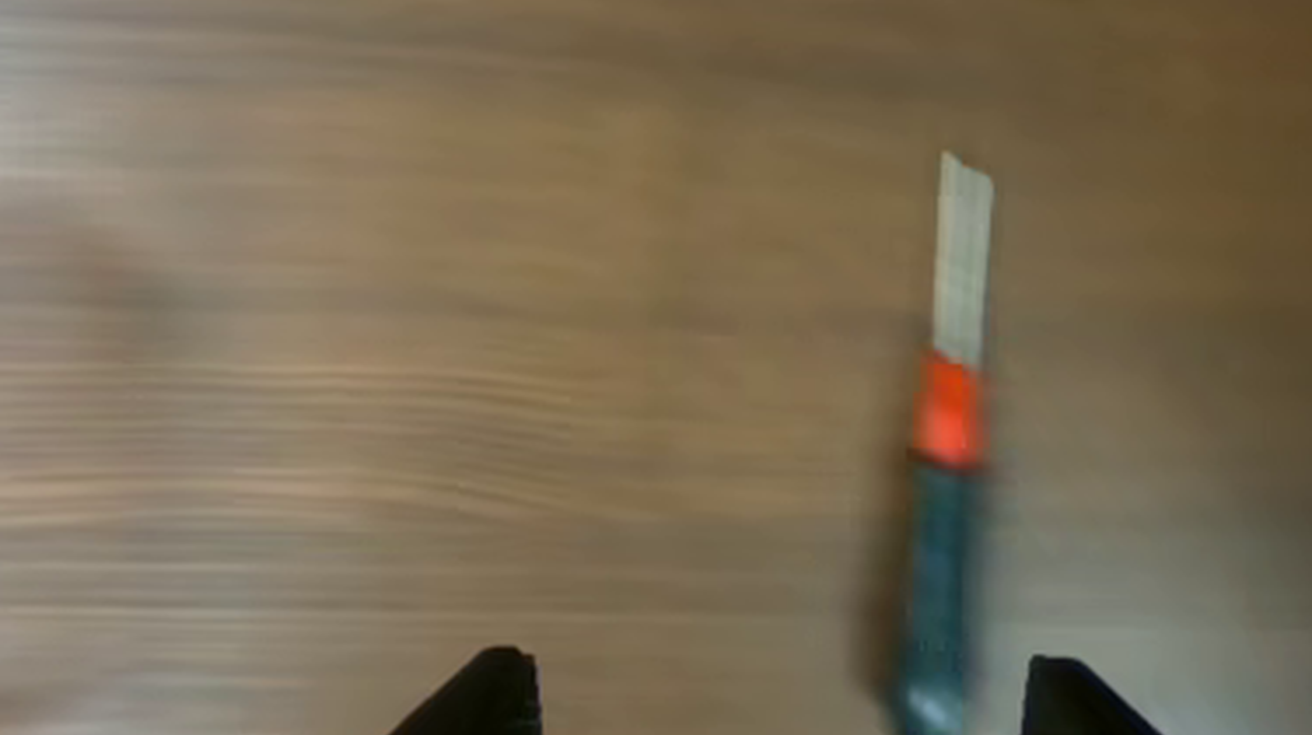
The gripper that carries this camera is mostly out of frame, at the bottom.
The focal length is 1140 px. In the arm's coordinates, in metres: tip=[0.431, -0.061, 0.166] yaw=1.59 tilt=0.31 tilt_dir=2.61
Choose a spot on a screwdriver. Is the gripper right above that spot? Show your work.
Screwdriver: pixel (946, 439)
Where the gripper would land: (663, 314)
Error right in the image ≈ 0.067 m
Error up in the image ≈ -0.030 m
Image right, in the arm's axes = (cos(yaw), sin(yaw)) = (cos(1.59), sin(1.59)) = (-0.019, 1.000)
Image up, in the arm's axes = (-sin(yaw), cos(yaw)) = (-1.000, -0.019)
Move = error right · image right + error up · image up = 0.067 · (-0.019, 1.000) + (-0.030) · (-1.000, -0.019) = (0.029, 0.068) m
Goal = tip + move = (0.431, -0.061) + (0.029, 0.068) = (0.460, 0.007) m
Distance to move = √(0.029² + 0.068²) = 0.074 m
Lined up (within 0.02 m)? 0.074 ≥ 0.02, so no
